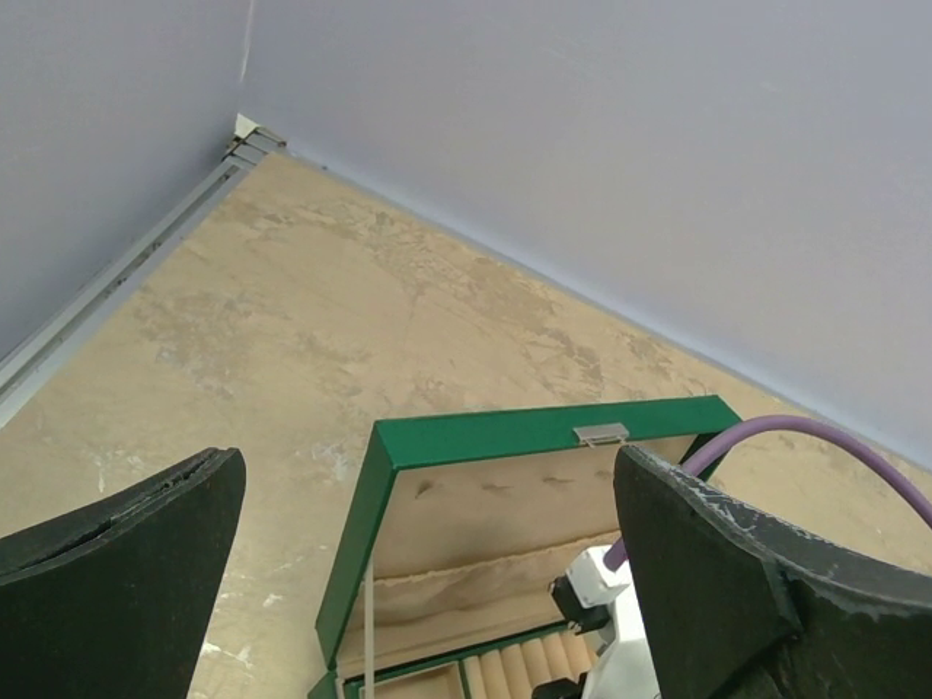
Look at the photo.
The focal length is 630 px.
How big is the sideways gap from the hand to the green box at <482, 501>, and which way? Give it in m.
0.020 metres to the right

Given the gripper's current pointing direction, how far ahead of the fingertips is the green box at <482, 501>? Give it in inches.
3.3 inches

